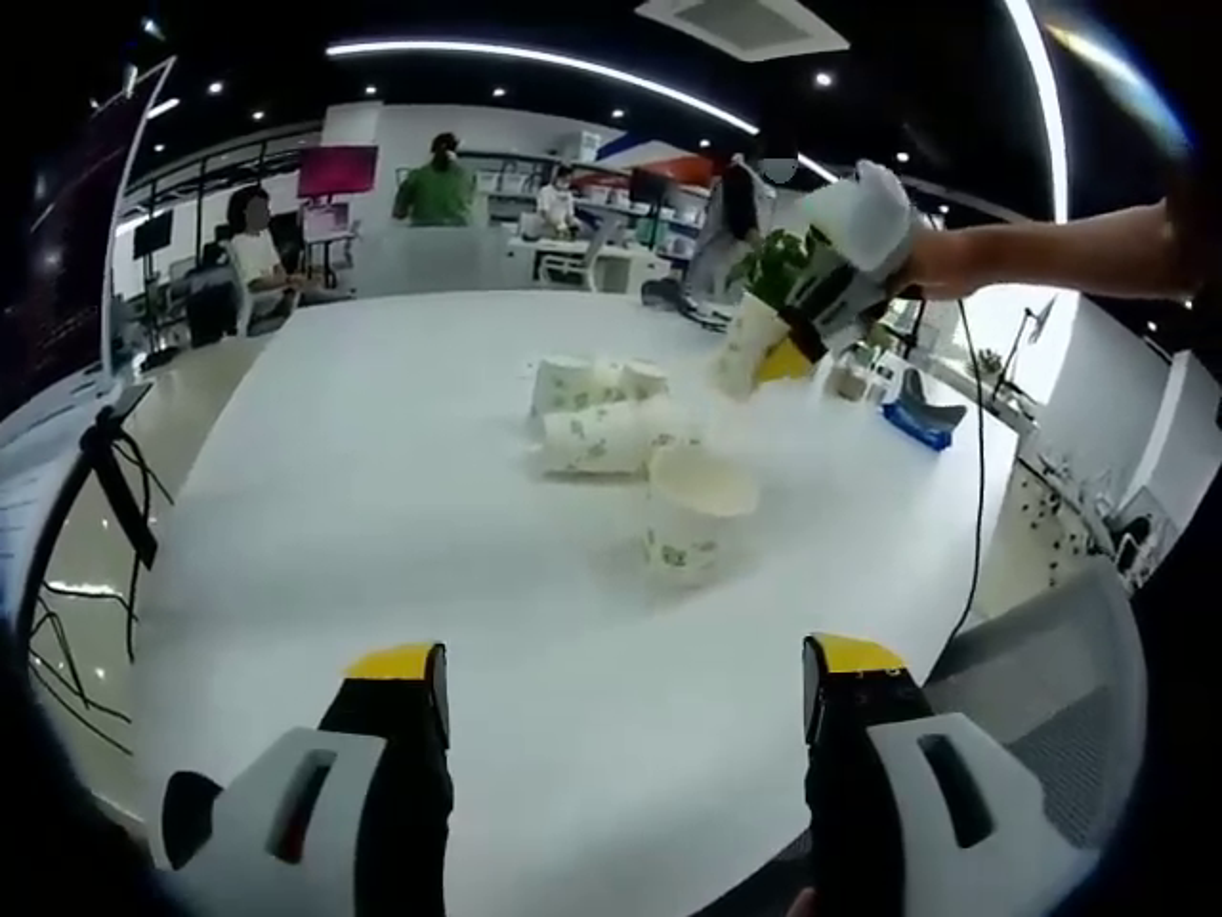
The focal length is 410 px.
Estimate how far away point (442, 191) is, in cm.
173.8
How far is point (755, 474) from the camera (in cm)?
44.1
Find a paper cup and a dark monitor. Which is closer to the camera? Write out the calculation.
Paper cup: pixel (701, 495), depth ≈ 25.6 cm
Dark monitor: pixel (333, 170), depth ≈ 155.7 cm
Compare the depths: 25.6 < 155.7
Closer: paper cup
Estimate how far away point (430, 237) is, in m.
0.89
